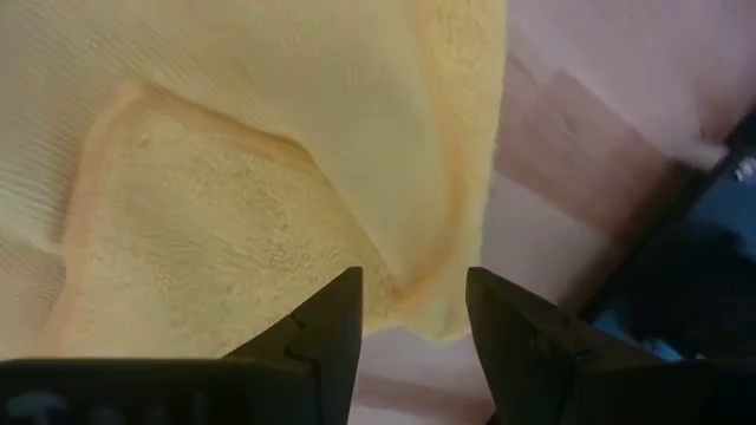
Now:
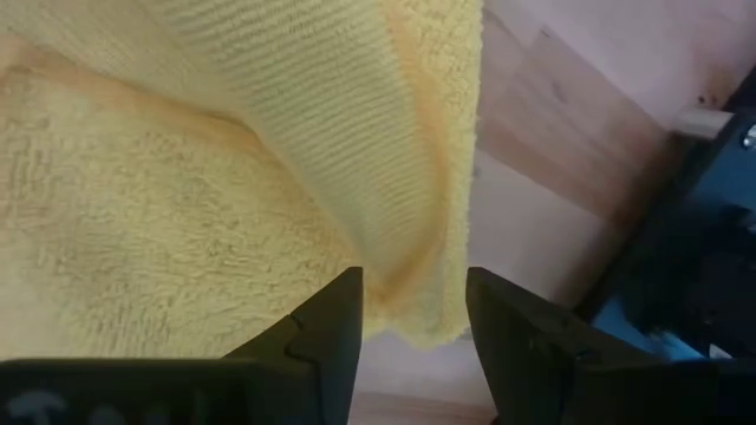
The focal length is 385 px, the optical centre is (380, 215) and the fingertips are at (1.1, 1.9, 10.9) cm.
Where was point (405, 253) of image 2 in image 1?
[424, 256]
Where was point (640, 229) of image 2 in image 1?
[640, 247]
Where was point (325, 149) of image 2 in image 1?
[363, 164]
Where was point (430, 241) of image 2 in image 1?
[446, 247]
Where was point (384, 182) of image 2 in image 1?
[409, 195]
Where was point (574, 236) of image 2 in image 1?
[578, 251]
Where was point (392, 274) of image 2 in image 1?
[412, 275]
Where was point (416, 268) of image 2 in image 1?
[433, 270]
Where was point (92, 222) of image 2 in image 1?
[173, 218]
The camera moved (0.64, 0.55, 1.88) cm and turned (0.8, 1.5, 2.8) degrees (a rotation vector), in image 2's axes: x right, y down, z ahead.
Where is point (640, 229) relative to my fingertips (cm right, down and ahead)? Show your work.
In image 1: (640, 247)
Lens distortion: small
With the camera's turn undone = (640, 247) rotated by (-0.8, -1.5, -2.8) degrees = (627, 240)
Shift in x = 627 - 640 = -13 px
Pixels from centre = 627 - 380 = 247 px
Depth = (focal length · move right - pixels from centre · move ahead) / shift = (385 · 0.64 - 247 · 1.88) / (-13) = (246.4 - 464.36) / (-13) = -217.96 / (-13) = 16.8 cm
Right of the camera ≈ 11.5 cm
Down from the camera ≈ 0.6 cm
Offset = (right, down, depth) - fingertips = (11.5, 0.6, 16.8) - (1.1, 1.9, 10.9) = (10.4, -1.3, 5.9) cm
If I closed now, would that point be between the fingertips? no
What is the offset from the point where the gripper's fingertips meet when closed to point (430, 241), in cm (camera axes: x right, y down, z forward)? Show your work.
In image 1: (446, 247)
Lens distortion: small
With the camera's turn undone = (446, 247) rotated by (-0.8, -1.5, -2.8) degrees = (437, 249)
Shift in y = 249 - 241 = 8 px, too small to triangulate
Estimated depth ≈ 11.5 cm
Right of the camera = (x - centre x) · depth / focal length = (430 - 380) · 11.5 / 385 = 1.5 cm
Down from the camera = (y - centre y) · depth / focal length = (241 - 215) · 11.5 / 385 = 0.8 cm
Offset = (right, down, depth) - fingertips = (1.5, 0.8, 11.5) - (1.1, 1.9, 10.9) = (0.4, -1.1, 0.6) cm
If I closed now, would that point be between the fingertips? maybe
